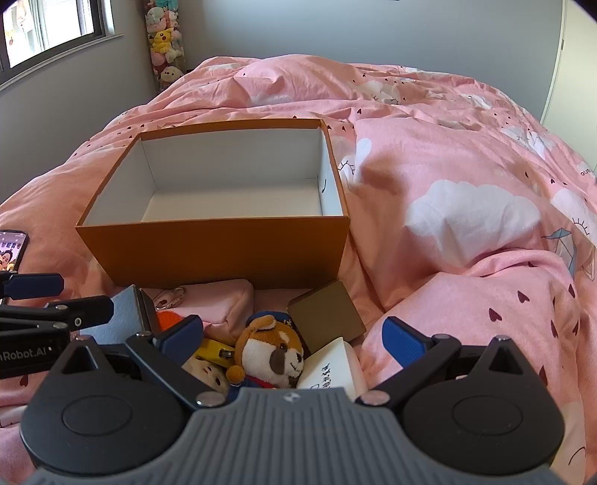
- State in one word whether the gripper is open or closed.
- open
- Which is the more distant of the spot at (330, 368) and the spot at (327, 315)?
- The spot at (327, 315)
- How far does the spot at (327, 315) sit from the point at (287, 151)? In m, please.
- 0.275 metres
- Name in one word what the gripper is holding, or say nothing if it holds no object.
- nothing
- How far does the camera sit from the point at (519, 357)? In m, please.
- 0.063 metres
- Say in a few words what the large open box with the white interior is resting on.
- a pink patterned blanket
